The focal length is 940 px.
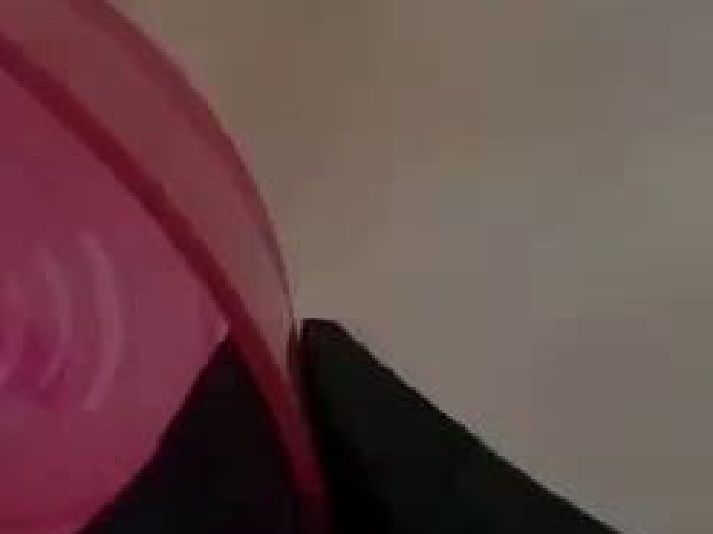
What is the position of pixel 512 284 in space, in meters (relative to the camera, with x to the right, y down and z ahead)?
(0.030, 0.003, 0.194)

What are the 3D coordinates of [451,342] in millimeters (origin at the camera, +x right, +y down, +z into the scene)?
(18, 15, 198)

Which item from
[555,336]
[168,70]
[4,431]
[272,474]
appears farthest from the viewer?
[555,336]

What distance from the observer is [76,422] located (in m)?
0.134

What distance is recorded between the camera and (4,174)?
4.92 inches

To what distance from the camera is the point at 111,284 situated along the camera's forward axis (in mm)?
131

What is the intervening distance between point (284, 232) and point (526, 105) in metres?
0.052

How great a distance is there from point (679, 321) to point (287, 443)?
140mm

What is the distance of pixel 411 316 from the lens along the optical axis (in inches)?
7.71

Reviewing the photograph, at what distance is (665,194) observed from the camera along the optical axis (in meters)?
0.188

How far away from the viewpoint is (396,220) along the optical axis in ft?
0.616

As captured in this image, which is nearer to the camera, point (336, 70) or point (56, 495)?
point (56, 495)

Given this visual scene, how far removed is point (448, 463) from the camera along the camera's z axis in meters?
0.072

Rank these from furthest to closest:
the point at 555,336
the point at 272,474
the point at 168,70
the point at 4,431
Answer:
the point at 555,336 → the point at 168,70 → the point at 4,431 → the point at 272,474

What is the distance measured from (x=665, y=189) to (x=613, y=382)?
0.042 metres

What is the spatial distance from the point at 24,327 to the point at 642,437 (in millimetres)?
133

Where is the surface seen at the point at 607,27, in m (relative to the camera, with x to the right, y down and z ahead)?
(0.045, -0.044, 0.176)

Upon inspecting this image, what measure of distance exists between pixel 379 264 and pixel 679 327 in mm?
61

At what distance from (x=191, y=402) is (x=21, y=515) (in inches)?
2.76

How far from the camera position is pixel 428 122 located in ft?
0.594

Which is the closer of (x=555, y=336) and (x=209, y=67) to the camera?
(x=209, y=67)

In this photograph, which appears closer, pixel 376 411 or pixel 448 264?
pixel 376 411

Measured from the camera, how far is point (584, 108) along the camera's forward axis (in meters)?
0.181
